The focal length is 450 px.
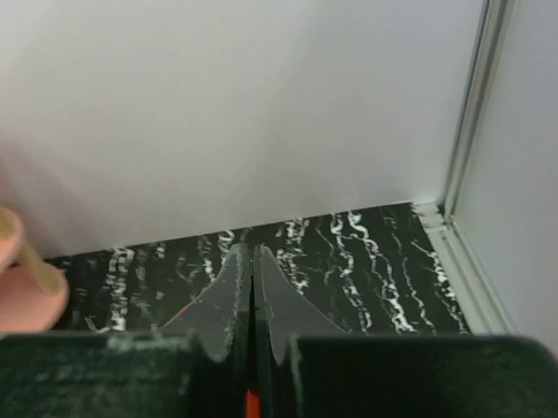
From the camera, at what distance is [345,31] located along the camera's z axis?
24.90 inches

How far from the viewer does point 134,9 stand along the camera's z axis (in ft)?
1.877

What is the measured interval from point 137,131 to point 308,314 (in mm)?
678

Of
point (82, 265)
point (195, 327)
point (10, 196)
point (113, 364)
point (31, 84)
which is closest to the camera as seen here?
point (113, 364)

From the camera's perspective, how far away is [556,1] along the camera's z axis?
521mm

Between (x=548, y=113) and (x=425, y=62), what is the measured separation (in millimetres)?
191

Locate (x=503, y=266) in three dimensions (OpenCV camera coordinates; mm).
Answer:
(365, 94, 753)

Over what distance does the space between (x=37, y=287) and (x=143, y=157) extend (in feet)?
1.084

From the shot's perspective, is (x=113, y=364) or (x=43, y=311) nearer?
(x=113, y=364)

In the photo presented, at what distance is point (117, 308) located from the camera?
2.655ft

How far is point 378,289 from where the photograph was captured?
783 millimetres

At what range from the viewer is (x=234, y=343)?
0.075 metres

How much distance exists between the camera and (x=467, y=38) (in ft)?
2.183

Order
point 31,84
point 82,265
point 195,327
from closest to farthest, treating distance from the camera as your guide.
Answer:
point 195,327 < point 31,84 < point 82,265

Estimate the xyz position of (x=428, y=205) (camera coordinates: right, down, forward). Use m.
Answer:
(0.295, -0.007, 0.910)

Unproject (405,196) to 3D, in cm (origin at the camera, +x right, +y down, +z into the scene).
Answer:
(24.8, -2.5, 90.2)

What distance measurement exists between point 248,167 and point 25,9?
16.01 inches

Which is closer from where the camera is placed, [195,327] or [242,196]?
[195,327]

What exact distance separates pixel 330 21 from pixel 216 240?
46.6 centimetres

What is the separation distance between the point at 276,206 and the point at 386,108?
27.8cm

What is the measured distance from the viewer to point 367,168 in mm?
832

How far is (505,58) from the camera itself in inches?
25.05

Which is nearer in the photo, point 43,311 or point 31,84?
point 31,84
